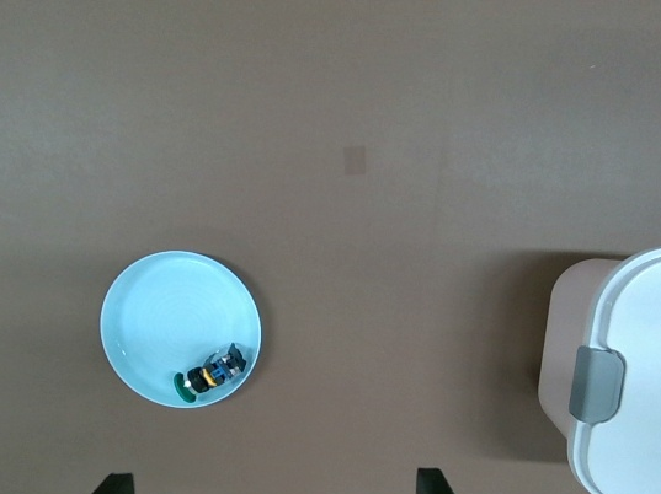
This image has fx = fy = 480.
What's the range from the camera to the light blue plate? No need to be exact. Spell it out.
five hundred fifty-seven millimetres
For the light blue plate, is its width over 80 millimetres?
yes
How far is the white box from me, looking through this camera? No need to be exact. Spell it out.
three hundred eighty-seven millimetres
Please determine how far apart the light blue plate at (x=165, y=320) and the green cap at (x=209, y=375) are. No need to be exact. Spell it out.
eighty-nine millimetres
